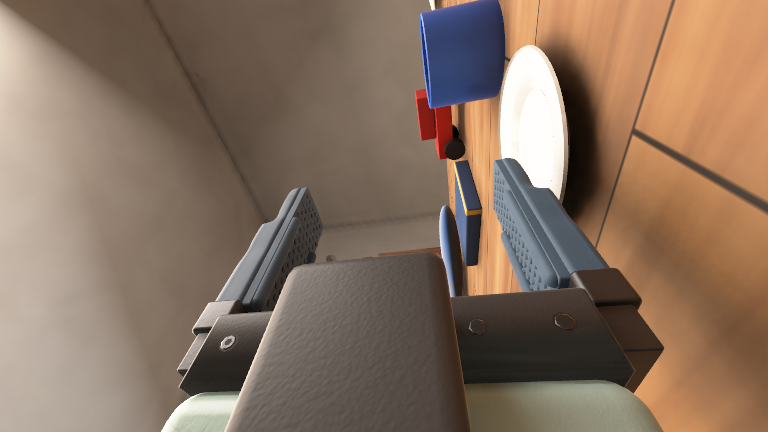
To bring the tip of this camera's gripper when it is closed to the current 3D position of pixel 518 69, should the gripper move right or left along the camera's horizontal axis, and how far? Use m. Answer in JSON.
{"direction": "right", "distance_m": 0.072}

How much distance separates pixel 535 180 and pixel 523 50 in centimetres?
7.7

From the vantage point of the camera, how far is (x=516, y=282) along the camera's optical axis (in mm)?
284

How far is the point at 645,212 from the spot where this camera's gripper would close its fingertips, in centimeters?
10.0

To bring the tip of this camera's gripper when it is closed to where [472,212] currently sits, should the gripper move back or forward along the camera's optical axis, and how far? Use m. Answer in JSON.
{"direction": "forward", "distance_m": 0.254}

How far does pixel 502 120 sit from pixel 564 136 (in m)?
0.100

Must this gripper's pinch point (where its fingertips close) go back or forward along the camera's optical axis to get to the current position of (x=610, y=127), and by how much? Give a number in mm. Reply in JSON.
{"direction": "back", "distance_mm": 40}

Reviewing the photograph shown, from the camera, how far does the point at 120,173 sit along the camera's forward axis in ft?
5.074

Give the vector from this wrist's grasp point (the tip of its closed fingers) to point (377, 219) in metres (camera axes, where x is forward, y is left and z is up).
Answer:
(2.620, 0.070, -0.044)

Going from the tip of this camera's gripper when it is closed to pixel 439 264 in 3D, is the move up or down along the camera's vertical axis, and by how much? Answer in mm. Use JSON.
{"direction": "down", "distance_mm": 19}

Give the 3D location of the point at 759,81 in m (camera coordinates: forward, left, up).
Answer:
(0.066, -0.084, 0.030)

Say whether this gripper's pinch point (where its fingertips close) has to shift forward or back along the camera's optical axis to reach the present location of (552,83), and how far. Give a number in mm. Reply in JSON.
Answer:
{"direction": "back", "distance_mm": 21}

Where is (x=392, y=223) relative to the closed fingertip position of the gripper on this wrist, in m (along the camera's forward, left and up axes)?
(2.579, -0.070, -0.080)

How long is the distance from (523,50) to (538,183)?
7.8 cm

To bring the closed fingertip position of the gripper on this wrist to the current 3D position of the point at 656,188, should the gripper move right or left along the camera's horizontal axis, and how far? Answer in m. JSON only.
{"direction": "right", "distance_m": 0.082}

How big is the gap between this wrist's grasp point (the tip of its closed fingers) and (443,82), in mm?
143

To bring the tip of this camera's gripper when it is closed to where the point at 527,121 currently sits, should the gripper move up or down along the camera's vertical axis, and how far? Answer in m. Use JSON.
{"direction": "up", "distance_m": 0.051}

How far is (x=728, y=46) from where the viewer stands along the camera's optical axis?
0.233ft

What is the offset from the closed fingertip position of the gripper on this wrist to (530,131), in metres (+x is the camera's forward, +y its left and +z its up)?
(0.030, -0.085, 0.043)

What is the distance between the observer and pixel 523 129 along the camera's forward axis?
0.656 ft
